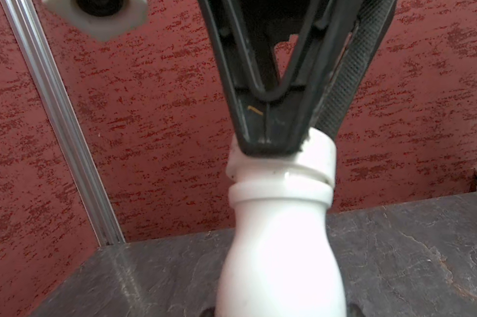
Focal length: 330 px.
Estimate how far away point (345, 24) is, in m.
0.08
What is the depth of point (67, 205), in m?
0.64
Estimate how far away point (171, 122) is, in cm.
62.9
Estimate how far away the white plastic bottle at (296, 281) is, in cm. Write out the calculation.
Real size ≈ 3.0 cm
Endpoints: (219, 278), (342, 284)
Size in pixels = √((342 − 219)² + (284 − 278)²) = 123 px
Distance from the camera = focal length × real size ÷ size in pixels = 330 × 3.0 ÷ 123 = 8.0 cm
